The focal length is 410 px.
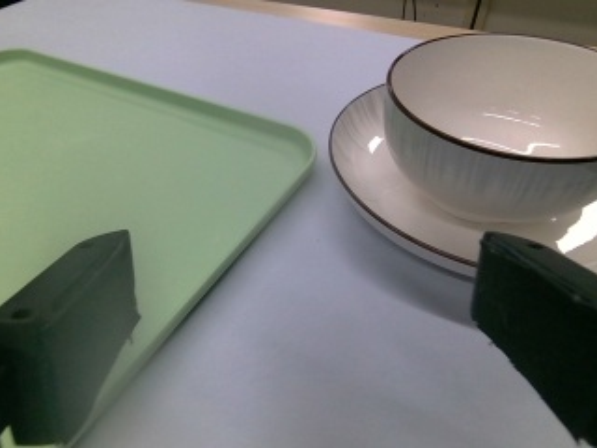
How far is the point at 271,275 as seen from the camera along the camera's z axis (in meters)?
0.209

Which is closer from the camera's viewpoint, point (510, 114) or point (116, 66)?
point (510, 114)

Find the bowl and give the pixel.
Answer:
(527, 131)

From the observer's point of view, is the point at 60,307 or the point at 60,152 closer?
the point at 60,307

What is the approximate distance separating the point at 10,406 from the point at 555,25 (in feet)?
5.312

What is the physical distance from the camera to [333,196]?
0.249 metres

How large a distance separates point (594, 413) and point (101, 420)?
16.3cm

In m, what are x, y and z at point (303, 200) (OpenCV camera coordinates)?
(0.002, -0.014, 0.248)

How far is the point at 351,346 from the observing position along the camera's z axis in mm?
182

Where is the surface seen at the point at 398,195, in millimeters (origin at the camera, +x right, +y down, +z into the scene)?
(58, -17, 245)

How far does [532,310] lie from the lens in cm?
8.2

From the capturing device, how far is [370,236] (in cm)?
22.6

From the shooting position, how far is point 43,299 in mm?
62

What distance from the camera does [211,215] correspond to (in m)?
0.233

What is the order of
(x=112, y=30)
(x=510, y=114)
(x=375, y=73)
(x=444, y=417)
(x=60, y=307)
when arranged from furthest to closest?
(x=112, y=30) > (x=375, y=73) > (x=510, y=114) > (x=444, y=417) > (x=60, y=307)

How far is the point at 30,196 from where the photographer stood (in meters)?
0.246

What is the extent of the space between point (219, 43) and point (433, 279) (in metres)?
0.336

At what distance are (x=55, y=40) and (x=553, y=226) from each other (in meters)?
0.517
